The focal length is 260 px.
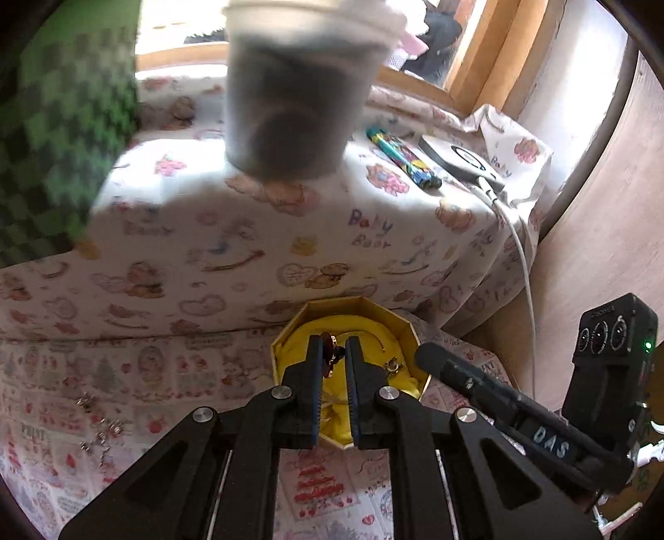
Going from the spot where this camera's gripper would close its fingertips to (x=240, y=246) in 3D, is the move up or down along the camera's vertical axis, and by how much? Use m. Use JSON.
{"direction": "up", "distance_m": 0.052}

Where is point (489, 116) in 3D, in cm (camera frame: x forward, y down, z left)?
(21.0, -18.7, -18.5)

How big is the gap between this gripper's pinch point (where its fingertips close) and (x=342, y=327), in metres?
0.083

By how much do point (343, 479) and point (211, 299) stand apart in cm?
17.2

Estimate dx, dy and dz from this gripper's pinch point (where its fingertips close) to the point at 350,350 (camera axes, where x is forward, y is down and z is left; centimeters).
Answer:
(-2.6, -0.4, -0.9)

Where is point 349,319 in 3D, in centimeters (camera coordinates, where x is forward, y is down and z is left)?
(21.4, 3.6, -1.6)

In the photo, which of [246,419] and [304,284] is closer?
[246,419]

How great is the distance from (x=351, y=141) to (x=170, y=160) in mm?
132

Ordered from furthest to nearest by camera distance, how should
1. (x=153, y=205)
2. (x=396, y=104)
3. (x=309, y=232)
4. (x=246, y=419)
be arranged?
(x=396, y=104) → (x=309, y=232) → (x=153, y=205) → (x=246, y=419)

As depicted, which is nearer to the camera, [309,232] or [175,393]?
[309,232]

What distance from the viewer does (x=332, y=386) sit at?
0.598ft

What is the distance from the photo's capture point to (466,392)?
11.4cm

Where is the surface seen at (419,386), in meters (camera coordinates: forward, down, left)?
(0.177, 0.085, -0.069)

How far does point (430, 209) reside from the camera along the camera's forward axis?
0.504 feet

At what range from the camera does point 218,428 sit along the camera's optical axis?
0.063 meters

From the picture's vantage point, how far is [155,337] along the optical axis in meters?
0.184

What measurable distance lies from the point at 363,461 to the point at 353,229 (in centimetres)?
17.8

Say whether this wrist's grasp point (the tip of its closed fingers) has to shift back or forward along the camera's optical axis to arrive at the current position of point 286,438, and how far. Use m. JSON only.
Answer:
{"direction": "back", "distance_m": 0.066}

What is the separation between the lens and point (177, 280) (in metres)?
0.138

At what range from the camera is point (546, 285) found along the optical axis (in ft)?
0.741

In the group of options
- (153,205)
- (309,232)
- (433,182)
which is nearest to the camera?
(153,205)

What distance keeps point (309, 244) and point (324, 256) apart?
0.060 ft

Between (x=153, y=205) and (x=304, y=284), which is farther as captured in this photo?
(x=304, y=284)

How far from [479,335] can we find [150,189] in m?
0.406

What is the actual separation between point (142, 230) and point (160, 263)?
0.089 ft

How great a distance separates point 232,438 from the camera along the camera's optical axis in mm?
63

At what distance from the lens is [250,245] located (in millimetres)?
138
